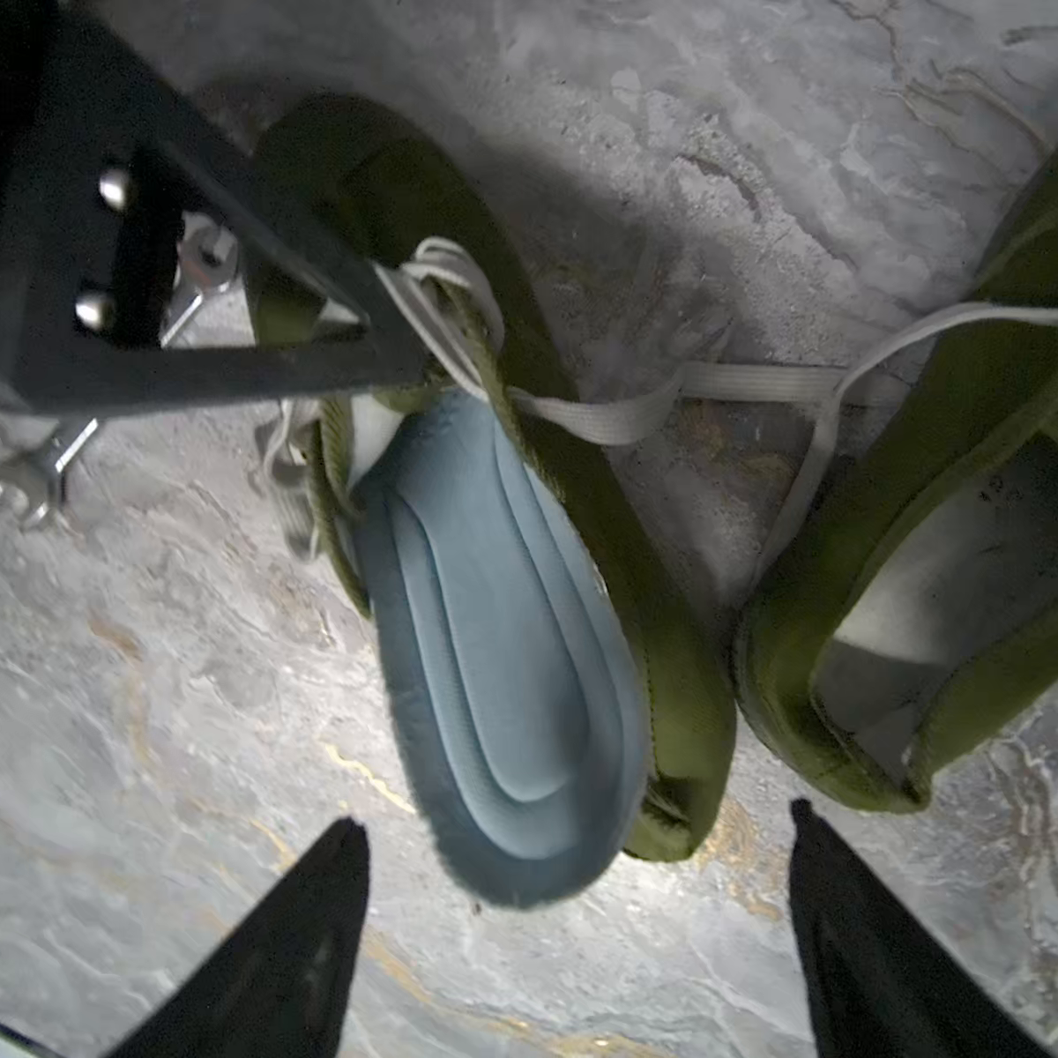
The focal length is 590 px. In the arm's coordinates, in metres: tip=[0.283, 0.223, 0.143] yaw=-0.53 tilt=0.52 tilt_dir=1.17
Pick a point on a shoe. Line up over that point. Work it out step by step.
Shoe: at (681, 704)
Spot straight below the gripper: (610, 676)
Gap right in the image ~ 0.023 m
Gap up in the image ~ 0.003 m
Image right, in the arm's axes = (cos(yaw), sin(yaw)) = (cos(-0.53), sin(-0.53)) = (0.863, -0.506)
Image up, in the arm's axes = (-sin(yaw), cos(yaw)) = (0.506, 0.863)
Move = gap right * image right + gap up * image up = 0.023 * (0.863, -0.506) + 0.003 * (0.506, 0.863) = (0.021, -0.009) m
Goal = tip + move = (0.283, 0.223) + (0.021, -0.009) = (0.304, 0.214) m
Length of the move = sqrt(0.021**2 + (-0.009)**2) = 0.023 m
Already lined up (within 0.02 m)? 0.023 >= 0.02, so no
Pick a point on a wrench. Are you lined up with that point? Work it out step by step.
Wrench: at (35, 477)
Spot straight below the gripper: (610, 676)
Gap right in the image ~ -0.242 m
Gap up in the image ~ 0.074 m
Image right, in the arm's axes = (cos(yaw), sin(yaw)) = (cos(-0.53), sin(-0.53)) = (0.863, -0.506)
Image up, in the arm's axes = (-sin(yaw), cos(yaw)) = (0.506, 0.863)
Move = gap right * image right + gap up * image up = -0.242 * (0.863, -0.506) + 0.074 * (0.506, 0.863) = (-0.171, 0.186) m
Goal = tip + move = (0.283, 0.223) + (-0.171, 0.186) = (0.112, 0.409) m
Length of the move = sqrt((-0.171)**2 + 0.186**2) = 0.253 m
Lined up (within 0.02 m)? 0.253 >= 0.02, so no
